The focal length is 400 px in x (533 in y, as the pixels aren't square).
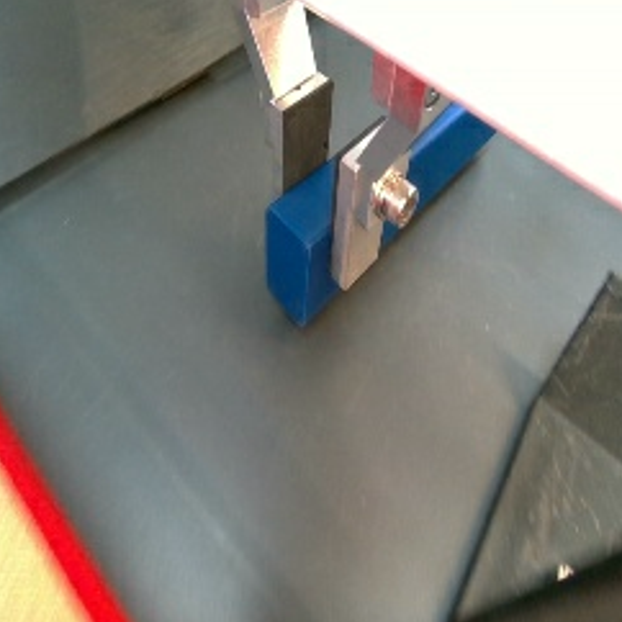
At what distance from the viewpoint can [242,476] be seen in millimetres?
130

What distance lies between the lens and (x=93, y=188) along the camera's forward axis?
183 mm

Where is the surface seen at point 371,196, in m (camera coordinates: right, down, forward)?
(0.018, -0.025, 0.120)

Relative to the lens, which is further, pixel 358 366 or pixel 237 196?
pixel 237 196

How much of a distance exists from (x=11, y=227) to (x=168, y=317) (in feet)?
0.260

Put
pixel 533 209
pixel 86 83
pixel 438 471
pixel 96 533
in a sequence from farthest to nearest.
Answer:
pixel 533 209 > pixel 86 83 > pixel 438 471 > pixel 96 533

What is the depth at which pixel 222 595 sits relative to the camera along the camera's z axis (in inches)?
4.48

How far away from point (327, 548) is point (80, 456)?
0.270 ft

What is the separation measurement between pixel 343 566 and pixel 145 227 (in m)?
0.131

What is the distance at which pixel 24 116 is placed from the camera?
17.1 centimetres

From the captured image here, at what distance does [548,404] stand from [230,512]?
0.116 m

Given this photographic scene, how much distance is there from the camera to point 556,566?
121 millimetres

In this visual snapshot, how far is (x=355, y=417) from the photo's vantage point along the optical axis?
0.474ft

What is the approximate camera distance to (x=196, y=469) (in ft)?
0.425

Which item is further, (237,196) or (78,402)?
(237,196)

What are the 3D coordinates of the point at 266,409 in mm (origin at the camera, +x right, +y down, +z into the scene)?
(-16, 26, 142)

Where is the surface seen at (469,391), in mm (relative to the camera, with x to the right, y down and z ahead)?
(60, 23, 154)

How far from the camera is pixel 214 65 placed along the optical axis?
0.760 ft

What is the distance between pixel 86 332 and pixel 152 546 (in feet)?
0.220

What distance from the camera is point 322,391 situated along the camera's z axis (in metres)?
0.148

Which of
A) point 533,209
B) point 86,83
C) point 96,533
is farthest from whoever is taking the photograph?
point 533,209

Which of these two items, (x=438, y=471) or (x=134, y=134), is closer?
(x=438, y=471)

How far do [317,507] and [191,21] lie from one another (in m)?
0.201
